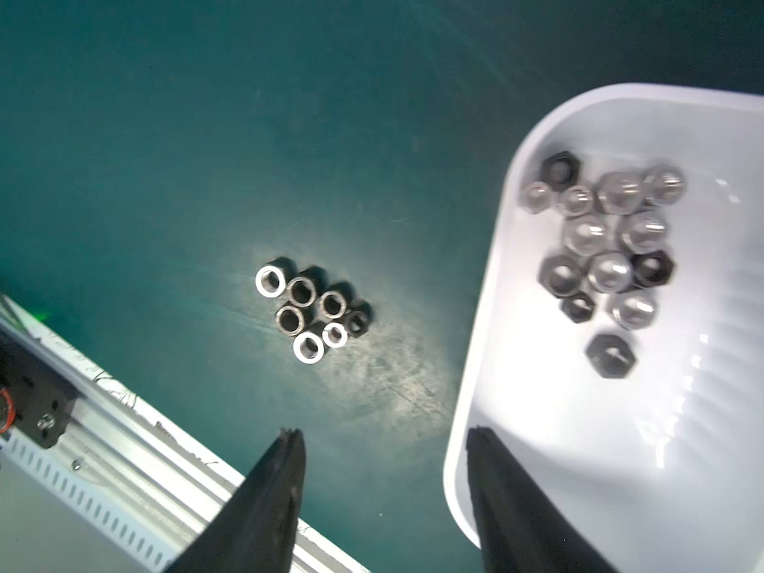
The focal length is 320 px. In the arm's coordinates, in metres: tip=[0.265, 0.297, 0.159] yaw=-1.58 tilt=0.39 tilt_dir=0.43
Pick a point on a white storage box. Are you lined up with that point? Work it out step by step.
White storage box: at (714, 447)
Where the gripper would land: (413, 328)
Offset right in the image ≈ 0.187 m
Offset up in the image ≈ -0.057 m
Image right, in the arm's axes = (cos(yaw), sin(yaw)) = (cos(-1.58), sin(-1.58)) = (-0.009, -1.000)
Image up, in the arm's axes = (-sin(yaw), cos(yaw)) = (1.000, -0.009)
Move = offset right * image right + offset up * image up = 0.187 * (-0.009, -1.000) + (-0.057) * (1.000, -0.009) = (-0.059, -0.186) m
New position = tip + move = (0.265, 0.297) + (-0.059, -0.186) = (0.206, 0.111) m
Length of the move = sqrt((-0.059)^2 + (-0.186)^2) = 0.195 m
Lined up (within 0.02 m)? 0.195 >= 0.02, so no
